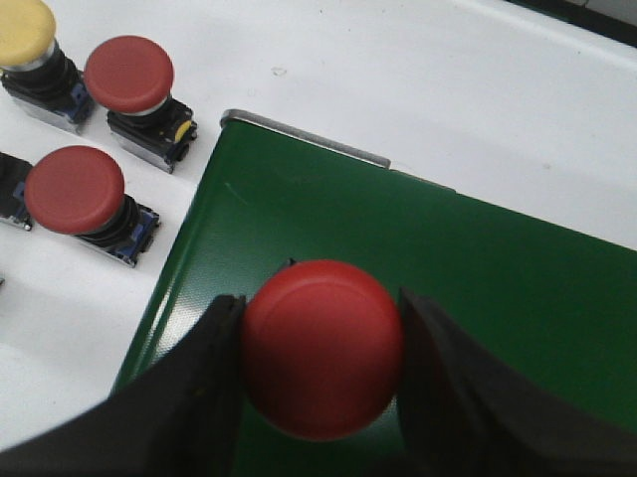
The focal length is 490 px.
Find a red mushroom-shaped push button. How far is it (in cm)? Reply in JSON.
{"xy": [323, 348], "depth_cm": 11.0}
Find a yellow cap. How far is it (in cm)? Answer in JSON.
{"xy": [29, 34], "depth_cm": 21.8}
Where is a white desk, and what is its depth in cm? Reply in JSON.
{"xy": [418, 89], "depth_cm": 32.2}
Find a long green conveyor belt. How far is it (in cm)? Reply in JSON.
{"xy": [478, 279], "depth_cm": 21.4}
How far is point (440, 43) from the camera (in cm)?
33.5
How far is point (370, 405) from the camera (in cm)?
10.9
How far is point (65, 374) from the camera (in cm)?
24.7
